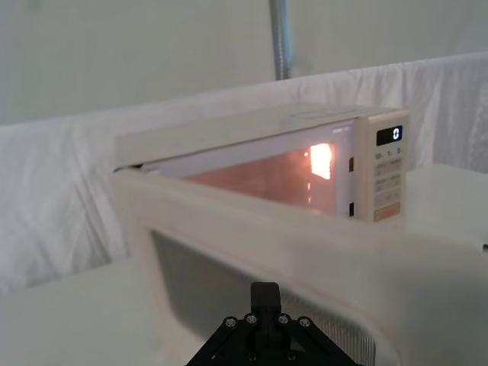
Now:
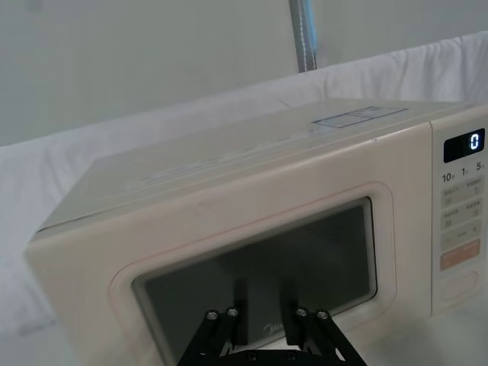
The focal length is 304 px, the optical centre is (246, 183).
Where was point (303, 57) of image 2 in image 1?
[280, 67]
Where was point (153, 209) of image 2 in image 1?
[193, 157]
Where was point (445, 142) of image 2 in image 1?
[377, 132]
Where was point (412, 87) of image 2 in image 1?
[365, 98]
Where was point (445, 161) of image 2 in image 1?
[377, 144]
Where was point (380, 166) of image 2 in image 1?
[335, 144]
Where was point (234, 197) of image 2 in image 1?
[243, 154]
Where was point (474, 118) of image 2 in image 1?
[395, 118]
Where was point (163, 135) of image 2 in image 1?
[167, 121]
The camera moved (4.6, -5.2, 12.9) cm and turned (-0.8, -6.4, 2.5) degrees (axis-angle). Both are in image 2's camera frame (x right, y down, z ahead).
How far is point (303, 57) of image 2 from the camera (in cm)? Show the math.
Same point in image 1: (280, 67)
Lens distortion: small
Corrected for the turn = (280, 67) rotated by (0.8, 6.4, -2.5) degrees = (310, 58)
Parallax in x = 310 − 303 = 7 px, too small to triangulate
Estimated depth ≈ 83.8 cm
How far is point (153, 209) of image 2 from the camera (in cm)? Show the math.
Same point in image 1: (193, 157)
Lens distortion: small
Corrected for the turn = (193, 157) rotated by (0.8, 6.4, -2.5) degrees = (226, 155)
Parallax in x = 226 − 153 = 73 px
Pixels from centre = 226 − 246 = -20 px
Depth = (focal length × move right − pixels from centre × move ahead) ÷ parallax = (304 × 4.6 − (-20) × 12.9) ÷ 73 = (1398.4 − (-258)) ÷ 73 = 1656.4 ÷ 73 = 22.7 cm
